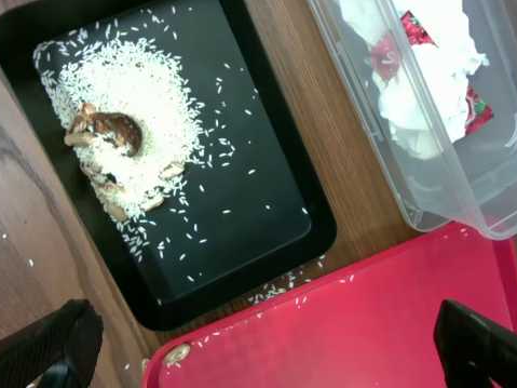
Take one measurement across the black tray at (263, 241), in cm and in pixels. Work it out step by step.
Real span: about 19.2 cm
Edge pixels: (64, 183), (274, 78)
Span in the image = sqrt((274 - 64)^2 + (183 - 78)^2) = 235 px
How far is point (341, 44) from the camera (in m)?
0.332
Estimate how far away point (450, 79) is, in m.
0.315
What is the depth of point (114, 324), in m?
0.321
